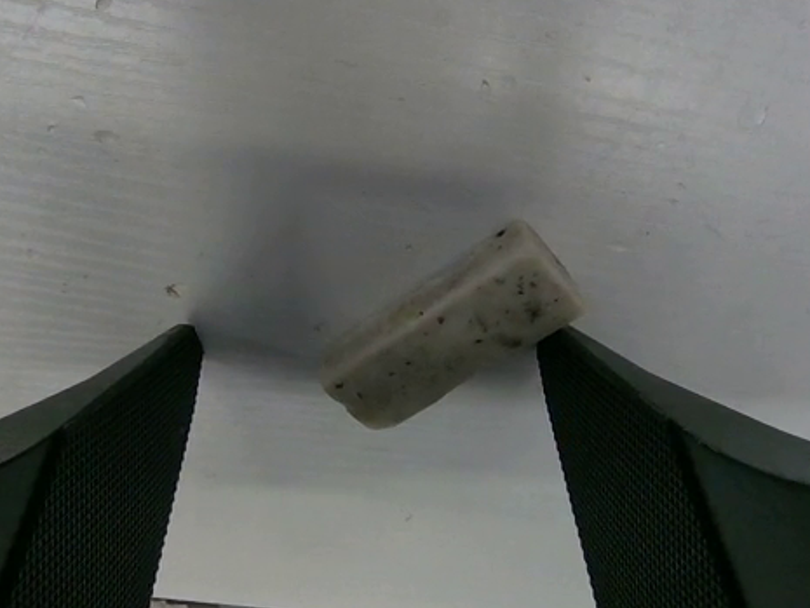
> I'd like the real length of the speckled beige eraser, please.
About 5.3cm.
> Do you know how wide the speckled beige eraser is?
About 2.1cm.
